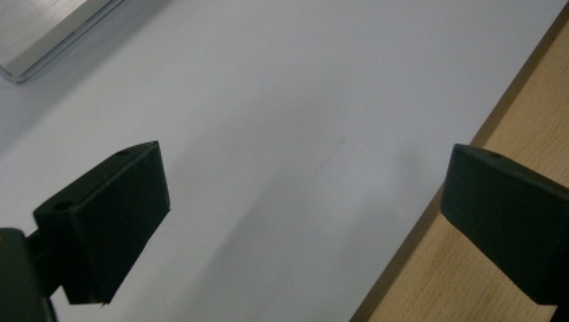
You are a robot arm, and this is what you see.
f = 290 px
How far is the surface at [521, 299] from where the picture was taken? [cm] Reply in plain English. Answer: Its depth is about 10.6 cm.
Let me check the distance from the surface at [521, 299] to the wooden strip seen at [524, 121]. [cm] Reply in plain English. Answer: Just about 7.9 cm.
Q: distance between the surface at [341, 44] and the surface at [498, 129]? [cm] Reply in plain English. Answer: roughly 8.8 cm
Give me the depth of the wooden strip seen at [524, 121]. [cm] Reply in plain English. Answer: 13.5 cm, roughly.
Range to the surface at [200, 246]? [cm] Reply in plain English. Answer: Roughly 12.7 cm from the viewpoint.
